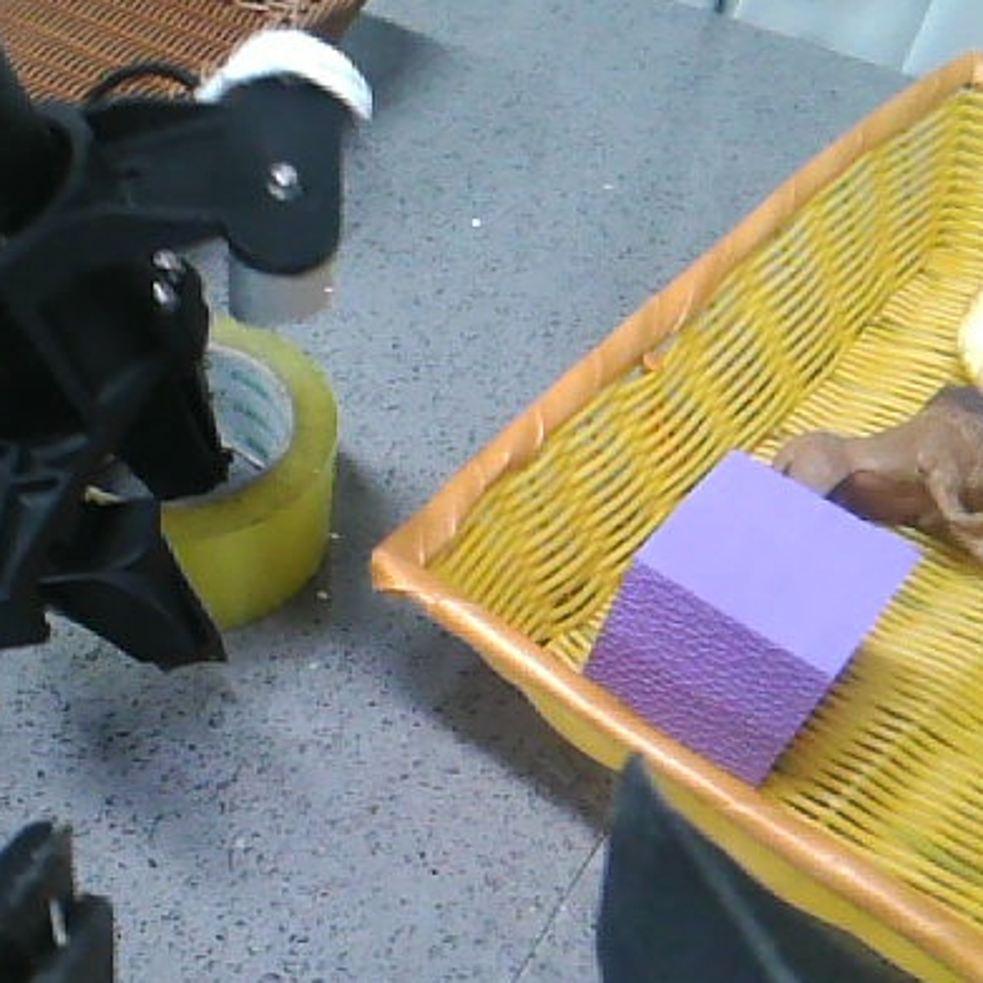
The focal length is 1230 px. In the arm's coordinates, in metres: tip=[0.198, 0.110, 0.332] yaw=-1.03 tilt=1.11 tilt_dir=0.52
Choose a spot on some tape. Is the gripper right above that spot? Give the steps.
Tape: pixel (285, 481)
Where the gripper would land: below the picture
Gap right in the picture ≈ -0.012 m
Gap up in the picture ≈ 0.228 m
Picture right, in the arm's axes = (cos(yaw), sin(yaw)) = (cos(-1.03), sin(-1.03)) = (0.515, -0.857)
Picture up, in the arm's axes = (-sin(yaw), cos(yaw)) = (0.857, 0.515)
Move = gap right × picture right + gap up × picture up = -0.012 × (0.515, -0.857) + 0.228 × (0.857, 0.515) = (0.189, 0.128) m
New position = tip + move = (0.198, 0.110) + (0.189, 0.128) = (0.387, 0.238) m
Length of the move = √(0.189² + 0.128²) = 0.228 m
Lined up (within 0.02 m)? 0.228 ≥ 0.02, so no
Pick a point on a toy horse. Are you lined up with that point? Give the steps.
Toy horse: pixel (913, 471)
Where the gripper would land: below the picture
Gap right in the picture ≈ 0.199 m
Gap up in the picture ≈ 0.252 m
Picture right, in the arm's axes = (cos(yaw), sin(yaw)) = (cos(-1.03), sin(-1.03)) = (0.515, -0.857)
Picture up, in the arm's axes = (-sin(yaw), cos(yaw)) = (0.857, 0.515)
Move = gap right × picture right + gap up × picture up = 0.199 × (0.515, -0.857) + 0.252 × (0.857, 0.515) = (0.318, -0.041) m
New position = tip + move = (0.198, 0.110) + (0.318, -0.041) = (0.516, 0.069) m
Length of the move = √(0.318² + (-0.041)²) = 0.321 m
Lined up (within 0.02 m)? 0.321 ≥ 0.02, so no
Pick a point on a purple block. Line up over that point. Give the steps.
Purple block: pixel (752, 614)
Where the gripper would land: below the picture
Gap right in the picture ≈ 0.112 m
Gap up in the picture ≈ 0.156 m
Picture right, in the arm's axes = (cos(yaw), sin(yaw)) = (cos(-1.03), sin(-1.03)) = (0.515, -0.857)
Picture up, in the arm's axes = (-sin(yaw), cos(yaw)) = (0.857, 0.515)
Move = gap right × picture right + gap up × picture up = 0.112 × (0.515, -0.857) + 0.156 × (0.857, 0.515) = (0.191, -0.016) m
New position = tip + move = (0.198, 0.110) + (0.191, -0.016) = (0.389, 0.094) m
Length of the move = √(0.191² + (-0.016)²) = 0.192 m
Already lined up (within 0.02 m)? 0.192 ≥ 0.02, so no
